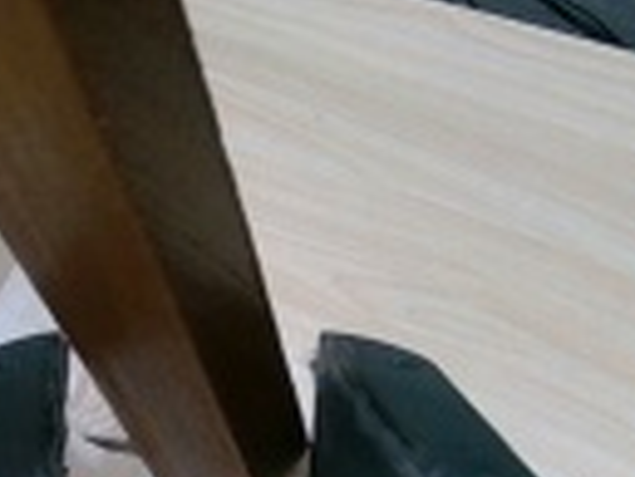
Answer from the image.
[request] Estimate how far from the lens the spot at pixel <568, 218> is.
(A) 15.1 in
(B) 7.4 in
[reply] A
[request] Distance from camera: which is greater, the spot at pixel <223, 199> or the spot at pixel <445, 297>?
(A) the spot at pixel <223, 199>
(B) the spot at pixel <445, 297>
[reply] B
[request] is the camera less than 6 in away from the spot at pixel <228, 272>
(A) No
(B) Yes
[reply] B
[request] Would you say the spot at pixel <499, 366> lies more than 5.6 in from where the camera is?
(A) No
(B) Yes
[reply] B
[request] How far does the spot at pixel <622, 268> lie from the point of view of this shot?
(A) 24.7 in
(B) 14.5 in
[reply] B
